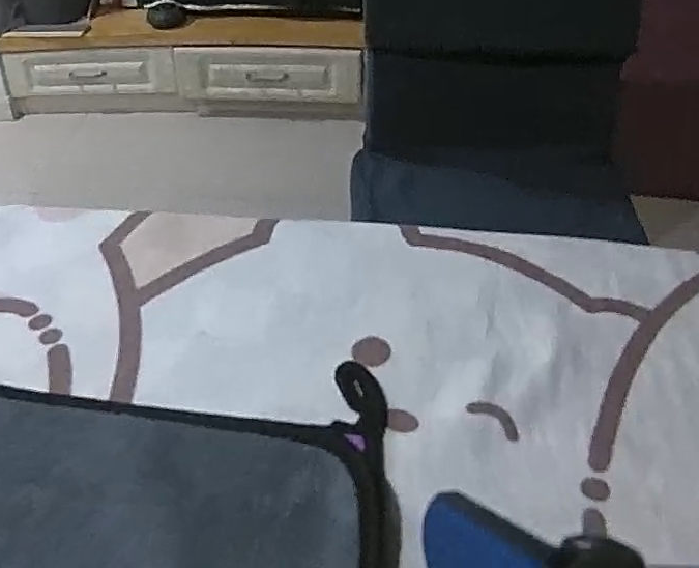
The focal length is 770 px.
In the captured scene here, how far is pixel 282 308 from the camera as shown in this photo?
0.401 metres

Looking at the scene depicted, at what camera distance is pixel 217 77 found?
76.82 inches

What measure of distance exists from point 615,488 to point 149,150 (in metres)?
1.757

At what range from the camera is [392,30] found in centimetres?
96.5

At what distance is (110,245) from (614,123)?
0.859 m

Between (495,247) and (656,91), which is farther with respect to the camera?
(656,91)

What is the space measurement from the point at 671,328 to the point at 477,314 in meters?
0.113

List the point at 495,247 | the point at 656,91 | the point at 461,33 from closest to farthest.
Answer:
the point at 495,247 → the point at 461,33 → the point at 656,91

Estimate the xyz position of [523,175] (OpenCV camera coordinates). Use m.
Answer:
(0.249, -0.151, 1.066)

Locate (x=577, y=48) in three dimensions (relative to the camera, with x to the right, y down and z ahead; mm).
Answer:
(319, -314, 982)

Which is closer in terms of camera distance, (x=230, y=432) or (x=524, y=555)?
(x=524, y=555)

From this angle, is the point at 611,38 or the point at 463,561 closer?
the point at 463,561

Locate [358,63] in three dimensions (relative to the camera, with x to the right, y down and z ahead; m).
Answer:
(0.038, -0.556, 1.910)

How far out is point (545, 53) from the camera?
38.89 inches

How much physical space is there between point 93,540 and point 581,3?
35.73 inches

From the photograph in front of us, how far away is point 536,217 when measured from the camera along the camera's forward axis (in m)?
1.009

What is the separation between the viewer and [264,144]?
1930mm

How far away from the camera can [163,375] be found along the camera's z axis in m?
0.363

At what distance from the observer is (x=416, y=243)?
0.446 m

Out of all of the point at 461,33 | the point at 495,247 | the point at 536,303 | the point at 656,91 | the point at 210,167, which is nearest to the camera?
the point at 536,303

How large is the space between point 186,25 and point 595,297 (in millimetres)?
1751

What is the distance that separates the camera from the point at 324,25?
1926mm

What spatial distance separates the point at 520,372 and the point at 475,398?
3.0 cm
